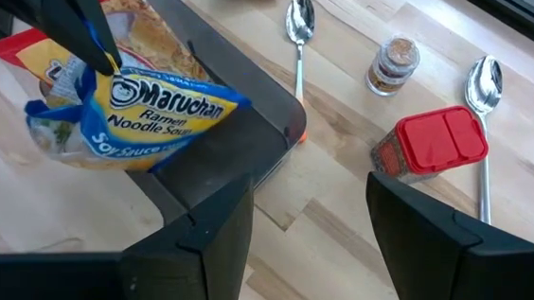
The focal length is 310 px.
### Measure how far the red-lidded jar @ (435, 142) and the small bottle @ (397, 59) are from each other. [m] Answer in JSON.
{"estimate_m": 0.094}

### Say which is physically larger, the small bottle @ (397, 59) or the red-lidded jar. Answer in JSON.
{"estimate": "red-lidded jar"}

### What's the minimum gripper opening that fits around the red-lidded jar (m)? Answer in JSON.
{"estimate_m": 0.049}

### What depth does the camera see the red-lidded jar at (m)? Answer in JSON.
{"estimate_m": 0.239}

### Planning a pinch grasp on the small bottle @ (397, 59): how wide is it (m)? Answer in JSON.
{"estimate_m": 0.037}

